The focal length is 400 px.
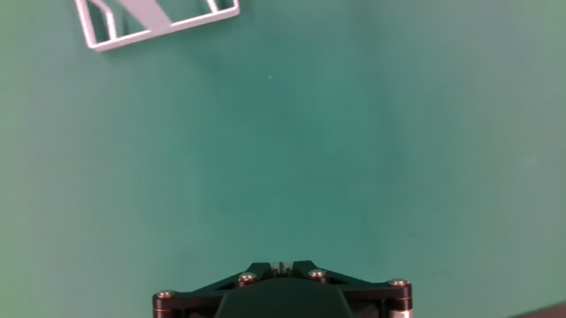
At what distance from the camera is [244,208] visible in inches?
13.87

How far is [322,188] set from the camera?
13.90 inches

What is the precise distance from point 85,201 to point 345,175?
0.751 feet

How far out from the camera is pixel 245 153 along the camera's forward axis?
351 millimetres

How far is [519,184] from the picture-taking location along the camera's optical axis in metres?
0.35

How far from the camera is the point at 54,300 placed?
1.157 ft

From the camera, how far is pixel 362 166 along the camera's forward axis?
0.35 m

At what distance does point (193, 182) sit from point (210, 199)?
21 mm

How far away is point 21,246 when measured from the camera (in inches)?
13.80

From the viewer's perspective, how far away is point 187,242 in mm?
352

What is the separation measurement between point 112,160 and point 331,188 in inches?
7.59

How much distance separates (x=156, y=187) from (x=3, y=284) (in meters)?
0.16

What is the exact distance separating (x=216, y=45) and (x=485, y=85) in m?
0.24

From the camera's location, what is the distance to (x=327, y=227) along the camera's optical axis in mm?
354

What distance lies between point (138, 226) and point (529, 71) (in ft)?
1.22

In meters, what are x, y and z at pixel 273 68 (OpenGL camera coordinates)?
(-0.011, 0.085, -0.350)

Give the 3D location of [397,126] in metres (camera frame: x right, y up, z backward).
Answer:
(0.098, 0.034, -0.353)

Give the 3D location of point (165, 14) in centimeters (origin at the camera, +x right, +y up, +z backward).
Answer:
(-10.4, 13.0, -34.7)
